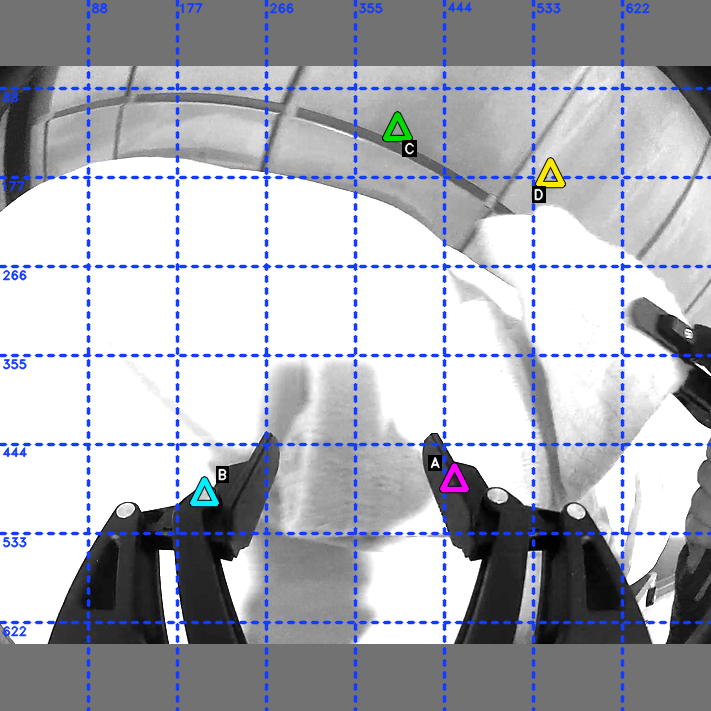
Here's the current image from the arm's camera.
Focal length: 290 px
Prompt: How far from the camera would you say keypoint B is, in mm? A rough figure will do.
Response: 70

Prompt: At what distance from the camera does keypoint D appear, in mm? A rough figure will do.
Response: 326

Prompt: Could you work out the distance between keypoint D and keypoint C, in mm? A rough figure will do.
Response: 267

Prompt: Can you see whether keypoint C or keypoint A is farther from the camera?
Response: keypoint C

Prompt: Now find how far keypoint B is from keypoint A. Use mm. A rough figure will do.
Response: 78

